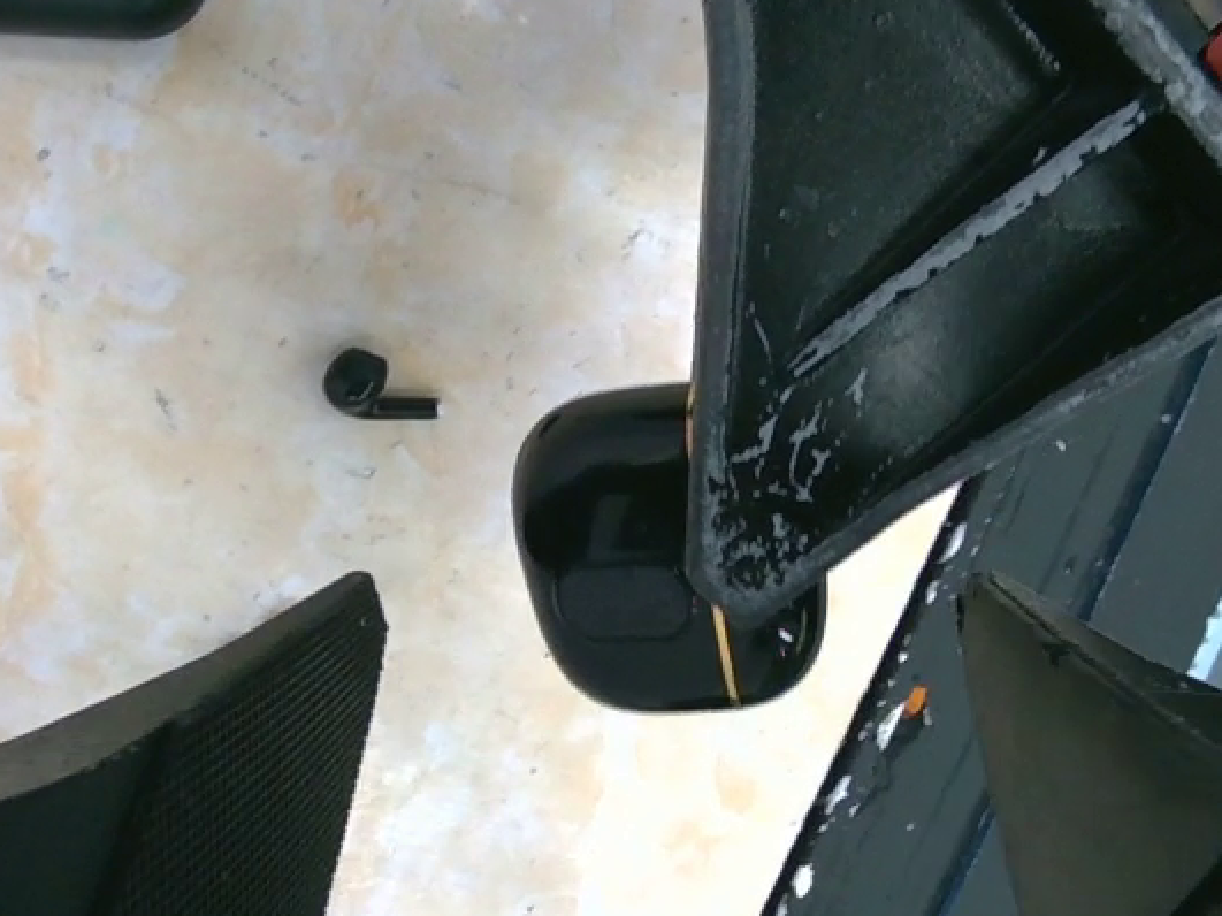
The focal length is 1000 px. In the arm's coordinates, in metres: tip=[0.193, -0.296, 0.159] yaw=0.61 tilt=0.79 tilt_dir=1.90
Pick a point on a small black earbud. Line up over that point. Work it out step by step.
Small black earbud: at (353, 378)
Where the gripper would land: (532, 482)
Offset right in the picture ≈ -0.048 m
Offset up in the picture ≈ 0.030 m
Picture right, in the arm's axes = (cos(yaw), sin(yaw)) = (cos(0.61), sin(0.61)) = (0.820, 0.573)
Picture up, in the arm's axes = (-sin(yaw), cos(yaw)) = (-0.573, 0.820)
Move = offset right × picture right + offset up × picture up = -0.048 × (0.820, 0.573) + 0.030 × (-0.573, 0.820) = (-0.057, -0.003) m
New position = tip + move = (0.193, -0.296) + (-0.057, -0.003) = (0.136, -0.299) m
Distance to move = √((-0.057)² + (-0.003)²) = 0.057 m
Lined up before moving (within 0.02 m)? 0.057 ≥ 0.02, so no
